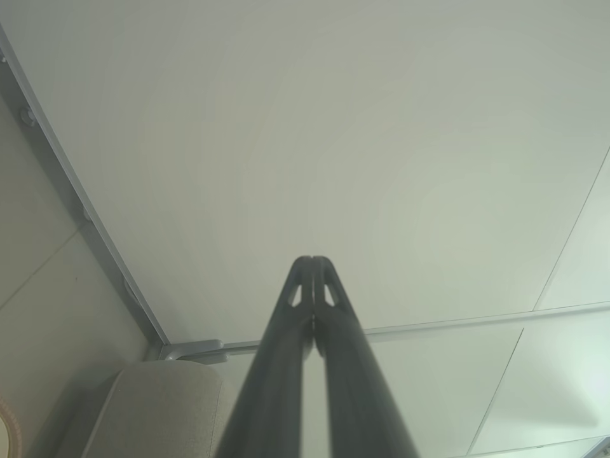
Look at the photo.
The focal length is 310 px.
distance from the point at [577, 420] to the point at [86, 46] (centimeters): 218
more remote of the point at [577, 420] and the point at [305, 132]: point at [577, 420]
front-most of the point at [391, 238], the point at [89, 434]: point at [89, 434]
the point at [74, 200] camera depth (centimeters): 68
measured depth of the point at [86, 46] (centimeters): 53
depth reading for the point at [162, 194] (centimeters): 69
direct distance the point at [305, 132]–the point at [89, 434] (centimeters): 70
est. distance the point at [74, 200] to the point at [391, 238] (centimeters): 73
